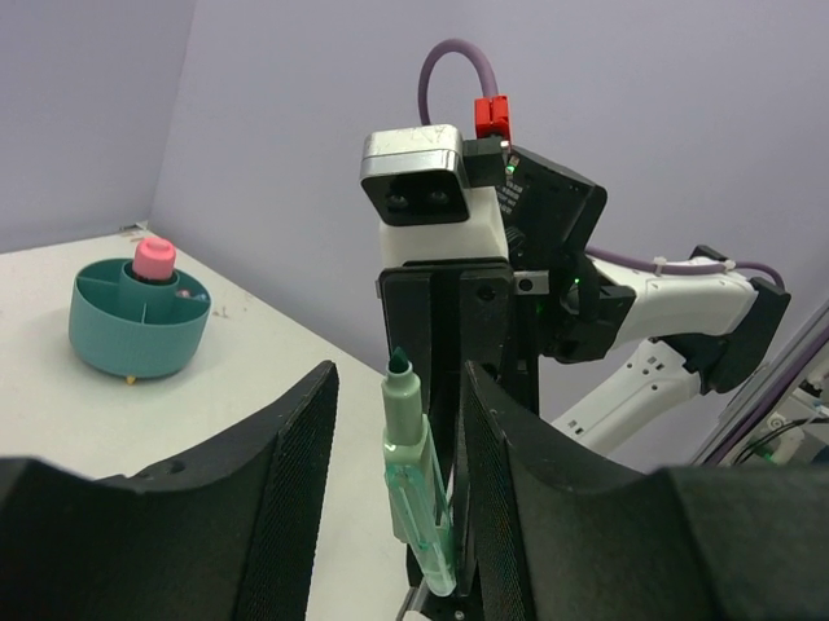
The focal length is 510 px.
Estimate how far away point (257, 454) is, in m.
0.083
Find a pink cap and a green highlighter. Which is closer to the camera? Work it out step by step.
Pink cap: pixel (153, 261), depth: about 57.0 cm
Green highlighter: pixel (421, 523), depth: about 16.2 cm
Depths: 16.2 < 57.0
Closer: green highlighter
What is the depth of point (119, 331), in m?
0.546
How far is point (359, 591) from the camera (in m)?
0.492
